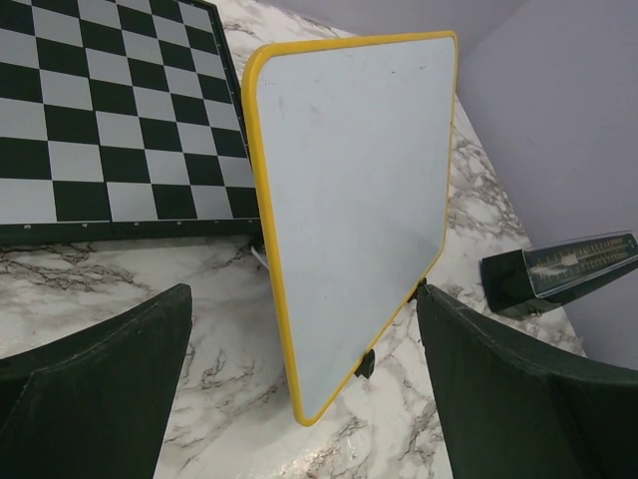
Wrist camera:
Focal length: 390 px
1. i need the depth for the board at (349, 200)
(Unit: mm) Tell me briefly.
From the viewpoint of this photo, the board at (349, 200) is 298 millimetres away.
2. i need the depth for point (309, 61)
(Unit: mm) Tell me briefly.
From the viewpoint of this photo, point (309, 61) is 226 millimetres away.
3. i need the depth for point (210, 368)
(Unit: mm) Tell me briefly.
From the viewpoint of this photo, point (210, 368) is 329 millimetres away.
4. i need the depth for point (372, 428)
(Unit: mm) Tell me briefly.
From the viewpoint of this photo, point (372, 428) is 396 millimetres away.
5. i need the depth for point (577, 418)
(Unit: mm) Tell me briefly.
From the viewpoint of this photo, point (577, 418) is 56 millimetres away.
